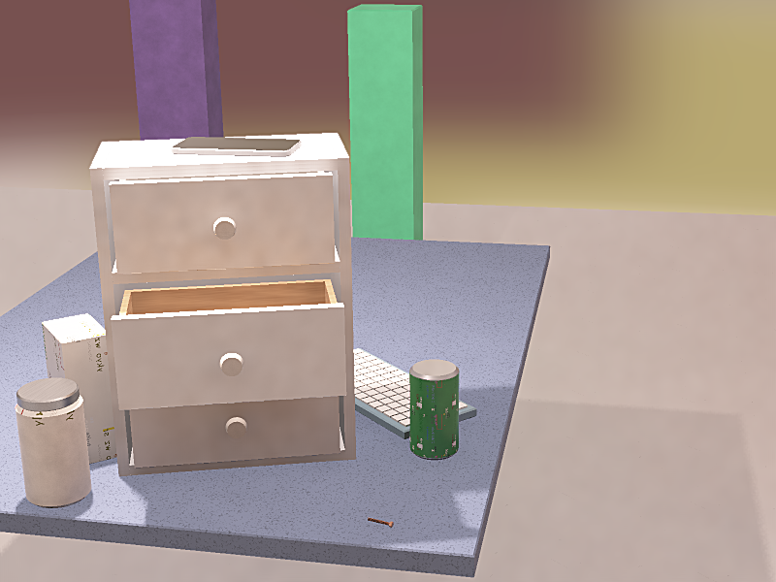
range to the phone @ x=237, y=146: 1.5 meters
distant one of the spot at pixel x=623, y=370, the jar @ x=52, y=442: The spot at pixel x=623, y=370
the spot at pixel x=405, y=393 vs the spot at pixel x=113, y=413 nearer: The spot at pixel x=113, y=413
